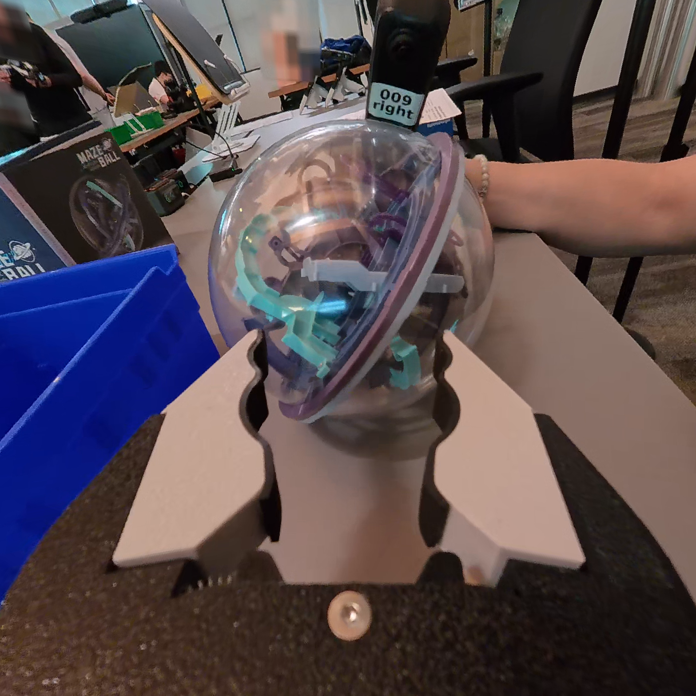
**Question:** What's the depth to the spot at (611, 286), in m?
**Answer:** 1.399 m

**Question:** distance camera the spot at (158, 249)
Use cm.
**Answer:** 27.2 cm

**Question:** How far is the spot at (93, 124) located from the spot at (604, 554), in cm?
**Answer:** 59.8 cm

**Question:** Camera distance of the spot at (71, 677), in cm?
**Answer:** 4.5 cm

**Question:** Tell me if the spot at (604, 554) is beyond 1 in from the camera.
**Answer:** yep

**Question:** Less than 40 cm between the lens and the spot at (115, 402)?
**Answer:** yep

